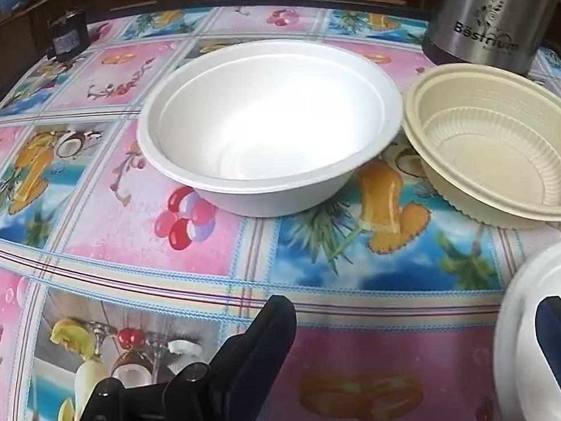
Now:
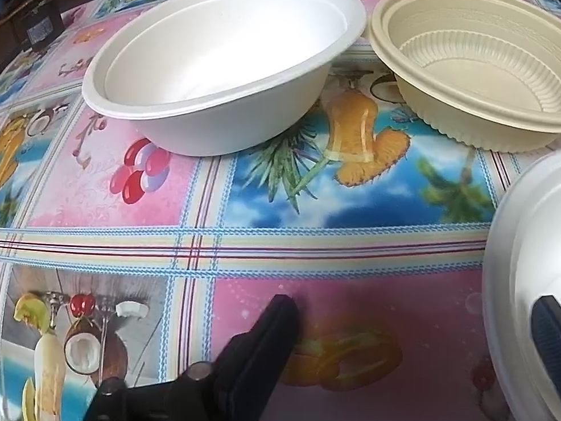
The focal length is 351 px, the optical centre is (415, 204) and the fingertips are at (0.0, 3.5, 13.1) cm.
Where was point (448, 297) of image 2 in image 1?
[460, 351]
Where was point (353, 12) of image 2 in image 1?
[390, 98]
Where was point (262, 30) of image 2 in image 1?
[300, 95]
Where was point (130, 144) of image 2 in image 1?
[172, 189]
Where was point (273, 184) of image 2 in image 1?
[315, 247]
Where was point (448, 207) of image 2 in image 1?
[461, 276]
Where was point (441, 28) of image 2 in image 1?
[460, 105]
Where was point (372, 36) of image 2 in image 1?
[405, 124]
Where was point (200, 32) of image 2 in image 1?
[243, 88]
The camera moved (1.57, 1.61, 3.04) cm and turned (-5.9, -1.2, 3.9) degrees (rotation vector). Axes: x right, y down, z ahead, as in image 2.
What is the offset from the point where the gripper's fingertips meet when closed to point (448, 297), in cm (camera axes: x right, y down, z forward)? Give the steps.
In image 1: (460, 351)
Lens distortion: too large to triangulate
Estimated depth ≈ 12.8 cm
Right of the camera = (x - centre x) * depth / focal length = (448 - 415) * 12.8 / 351 = 1.2 cm
Down from the camera = (y - centre y) * depth / focal length = (297 - 204) * 12.8 / 351 = 3.4 cm
Offset = (right, down, depth) - fingertips = (1.2, 3.4, 12.8) - (0.0, 3.5, 13.1) = (1.2, -0.1, -0.3) cm
Between the fingers? yes
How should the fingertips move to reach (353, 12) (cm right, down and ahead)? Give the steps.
In image 1: (390, 98)
Lens distortion: too large to triangulate
Estimated depth ≈ 15.1 cm
Right of the camera ≈ -3.0 cm
Down from the camera ≈ -9.4 cm
Offset = (right, down, depth) - fingertips = (-3.0, -9.4, 15.1) - (0.0, 3.5, 13.1) = (-3.0, -12.9, 2.0) cm
Between the fingers? no
